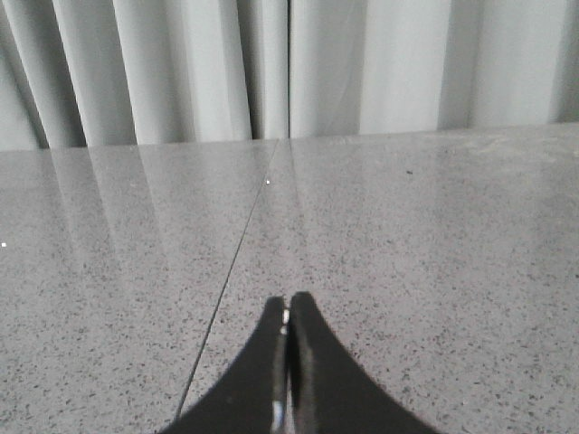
Question: From the camera, how far is the spot at (x=431, y=268), in meters? Return JSON.
Answer: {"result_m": 0.317}

Question: I'm trying to figure out if the spot at (x=67, y=263) or the spot at (x=346, y=199) is closer to the camera. Which? Return JSON.
Answer: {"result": "spot at (x=67, y=263)"}

Question: Looking at this photo, what's the depth of the spot at (x=83, y=17), in meters? Return JSON.
Answer: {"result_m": 0.663}

Question: Estimate the distance that separates the spot at (x=468, y=44) and the spot at (x=60, y=237). I need it in meters. Return JSON.
Answer: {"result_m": 0.598}

Question: Check whether the spot at (x=76, y=328) lies at a greater depth than the spot at (x=60, y=237). Return JSON.
Answer: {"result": false}

Question: Could you check if the spot at (x=468, y=44) is closer to the camera than 1 meter? Return JSON.
Answer: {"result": true}

Question: Between the spot at (x=83, y=17) and the spot at (x=346, y=199), what's the distance, in meters? Return JSON.
Answer: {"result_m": 0.501}

Question: The spot at (x=431, y=268) and the spot at (x=67, y=263): distance, in meters? Return JSON.
Answer: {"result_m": 0.282}

